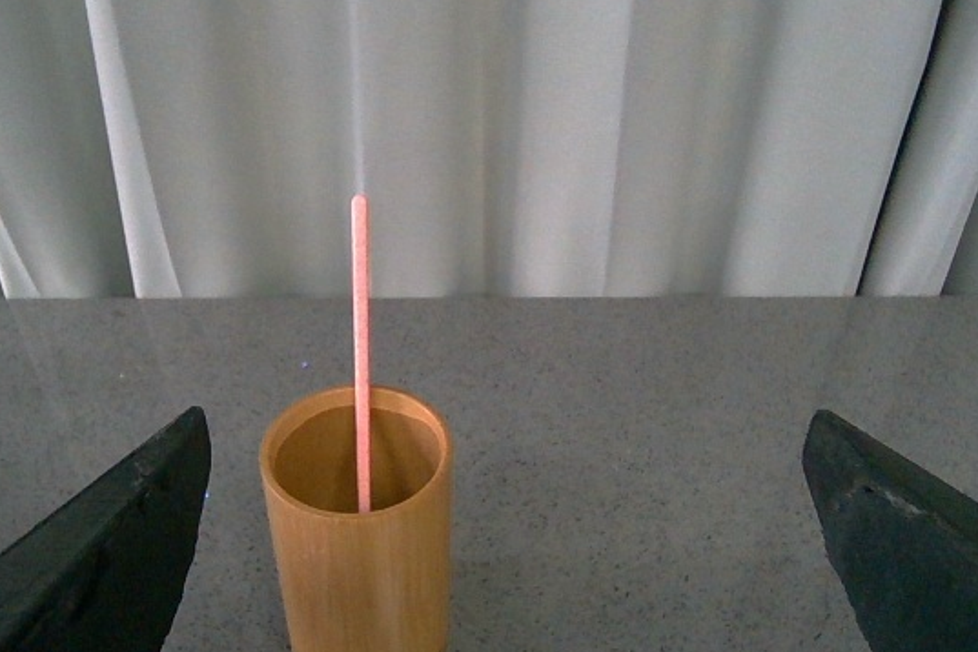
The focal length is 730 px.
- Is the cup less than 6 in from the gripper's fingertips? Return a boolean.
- False
